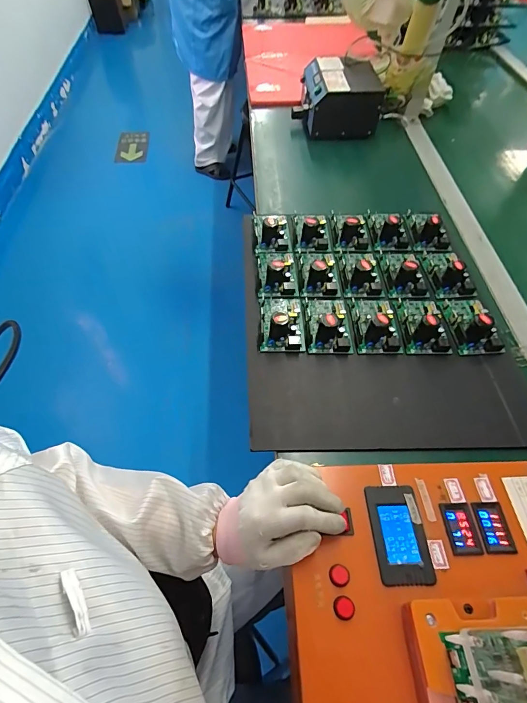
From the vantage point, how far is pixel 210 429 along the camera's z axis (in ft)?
8.63

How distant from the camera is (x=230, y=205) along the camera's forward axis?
2323 millimetres

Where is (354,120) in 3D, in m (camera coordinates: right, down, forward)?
(0.226, -0.575, 1.030)

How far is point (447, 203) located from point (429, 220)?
179mm

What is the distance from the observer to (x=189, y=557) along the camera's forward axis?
35.3 cm

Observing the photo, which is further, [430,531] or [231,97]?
[231,97]

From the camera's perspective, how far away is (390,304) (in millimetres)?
667

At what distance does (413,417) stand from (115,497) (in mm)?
407

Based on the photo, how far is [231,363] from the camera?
2491 millimetres

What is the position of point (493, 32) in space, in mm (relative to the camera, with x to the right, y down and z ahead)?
(826, -1137, 1528)

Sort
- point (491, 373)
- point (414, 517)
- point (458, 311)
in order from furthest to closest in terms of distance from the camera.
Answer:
point (458, 311), point (491, 373), point (414, 517)

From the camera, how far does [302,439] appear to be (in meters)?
0.50

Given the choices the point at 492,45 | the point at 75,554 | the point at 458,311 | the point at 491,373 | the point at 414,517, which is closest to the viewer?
the point at 75,554

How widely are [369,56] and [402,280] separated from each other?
30.44 inches

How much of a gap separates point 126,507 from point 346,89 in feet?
3.53

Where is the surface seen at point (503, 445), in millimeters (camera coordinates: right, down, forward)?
(325, 135, 515)

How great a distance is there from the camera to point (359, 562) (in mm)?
332

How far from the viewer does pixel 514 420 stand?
539 mm

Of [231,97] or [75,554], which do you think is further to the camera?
[231,97]

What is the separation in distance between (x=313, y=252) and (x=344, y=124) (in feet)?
1.62

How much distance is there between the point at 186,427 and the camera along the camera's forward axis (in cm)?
265.7

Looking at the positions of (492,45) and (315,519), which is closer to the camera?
(315,519)
